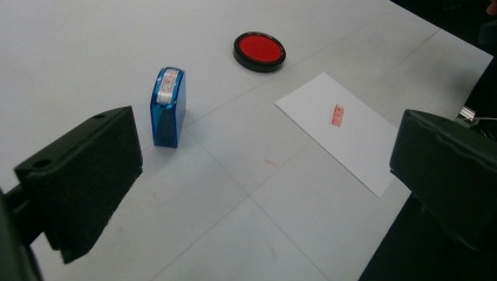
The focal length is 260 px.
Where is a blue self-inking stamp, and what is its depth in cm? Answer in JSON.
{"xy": [168, 102], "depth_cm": 19.4}
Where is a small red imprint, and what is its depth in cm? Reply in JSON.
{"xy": [335, 121], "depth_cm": 29.6}
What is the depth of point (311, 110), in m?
0.298
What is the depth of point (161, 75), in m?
0.204
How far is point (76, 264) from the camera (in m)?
0.168
